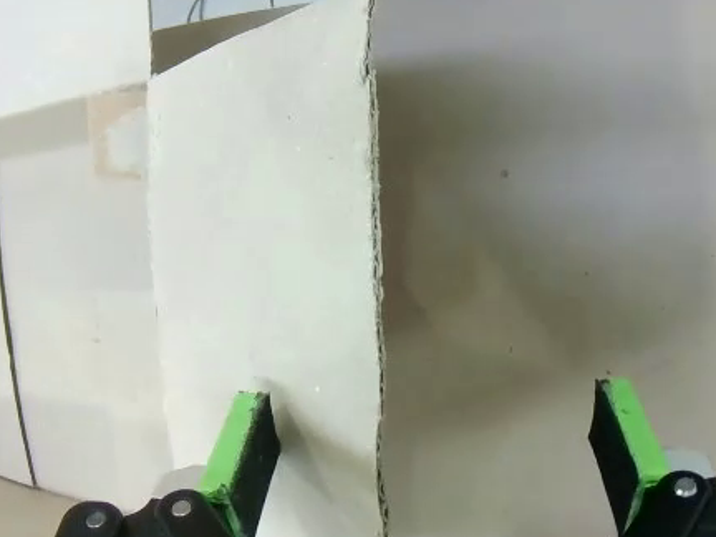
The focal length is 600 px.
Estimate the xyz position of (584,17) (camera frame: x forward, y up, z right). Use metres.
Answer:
(0.256, 0.120, 0.107)

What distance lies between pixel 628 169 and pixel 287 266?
18.7cm

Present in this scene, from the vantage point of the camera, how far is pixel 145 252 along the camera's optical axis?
1.110ft

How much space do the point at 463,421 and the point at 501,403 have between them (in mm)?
22

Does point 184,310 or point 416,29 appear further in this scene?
point 416,29

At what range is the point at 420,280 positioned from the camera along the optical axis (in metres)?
0.29

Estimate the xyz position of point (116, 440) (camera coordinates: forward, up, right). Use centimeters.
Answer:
(36.1, -11.3, -15.8)

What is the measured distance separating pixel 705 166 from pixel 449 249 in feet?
0.43

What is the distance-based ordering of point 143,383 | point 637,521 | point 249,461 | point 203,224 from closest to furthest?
point 637,521, point 249,461, point 203,224, point 143,383

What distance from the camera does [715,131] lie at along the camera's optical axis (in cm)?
24.3

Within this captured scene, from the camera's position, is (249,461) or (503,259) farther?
(503,259)

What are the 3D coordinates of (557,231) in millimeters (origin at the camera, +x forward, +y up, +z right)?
(271, 17, 93)

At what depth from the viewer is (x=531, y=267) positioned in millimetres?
277

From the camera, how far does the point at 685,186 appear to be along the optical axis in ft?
0.82

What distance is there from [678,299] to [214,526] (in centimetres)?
24.1

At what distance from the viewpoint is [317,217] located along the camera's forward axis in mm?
137

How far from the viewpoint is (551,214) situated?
27.1 centimetres

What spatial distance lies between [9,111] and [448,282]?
0.23 m

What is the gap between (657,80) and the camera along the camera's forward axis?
249mm

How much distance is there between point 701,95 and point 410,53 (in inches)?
5.70

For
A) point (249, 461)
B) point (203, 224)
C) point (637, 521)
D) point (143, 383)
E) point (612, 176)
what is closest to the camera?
point (637, 521)

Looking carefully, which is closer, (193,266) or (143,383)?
(193,266)

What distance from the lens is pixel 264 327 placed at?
0.513 ft
